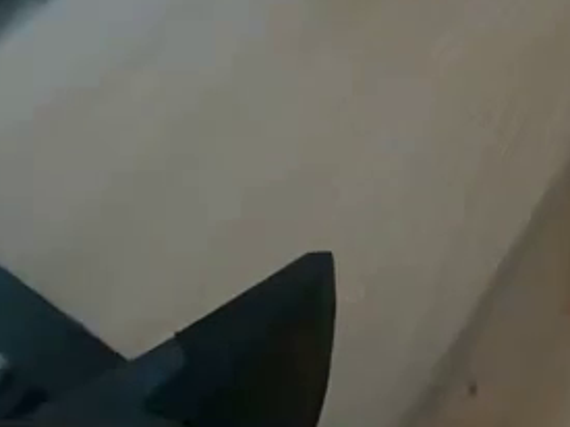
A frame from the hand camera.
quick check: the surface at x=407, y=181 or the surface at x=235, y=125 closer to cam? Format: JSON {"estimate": "surface at x=407, y=181"}
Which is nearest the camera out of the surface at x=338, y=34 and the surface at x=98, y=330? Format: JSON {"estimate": "surface at x=98, y=330"}
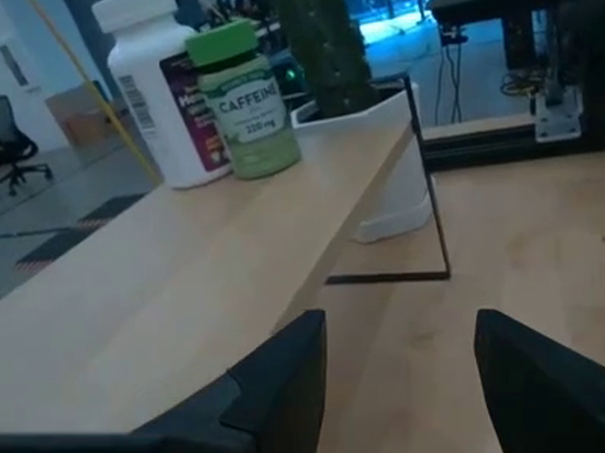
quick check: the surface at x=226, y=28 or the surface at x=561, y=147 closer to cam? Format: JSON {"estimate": "surface at x=226, y=28"}
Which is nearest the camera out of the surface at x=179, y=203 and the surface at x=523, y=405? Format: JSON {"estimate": "surface at x=523, y=405"}
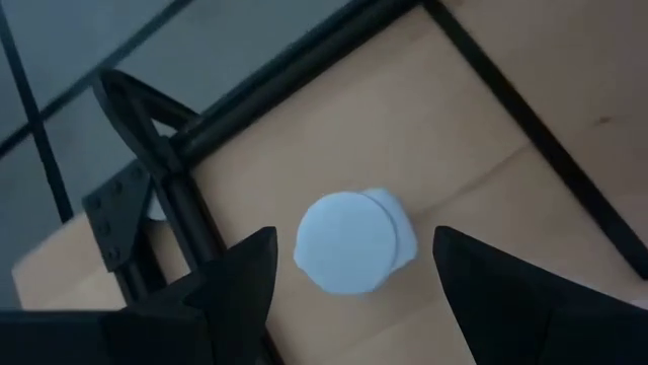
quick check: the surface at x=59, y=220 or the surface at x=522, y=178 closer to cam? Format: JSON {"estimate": "surface at x=522, y=178"}
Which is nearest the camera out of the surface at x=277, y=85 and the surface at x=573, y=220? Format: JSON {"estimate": "surface at x=573, y=220"}
